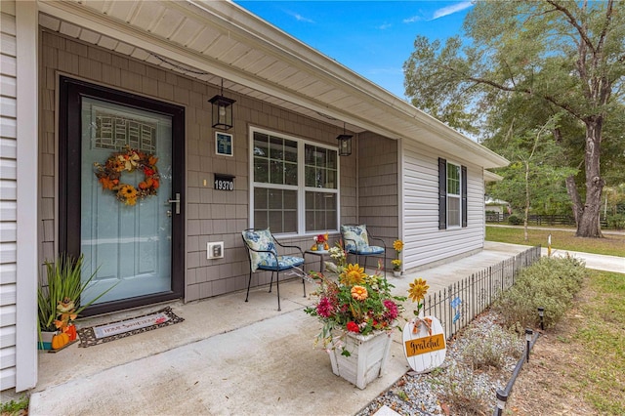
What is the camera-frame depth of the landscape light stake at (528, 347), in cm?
217.9
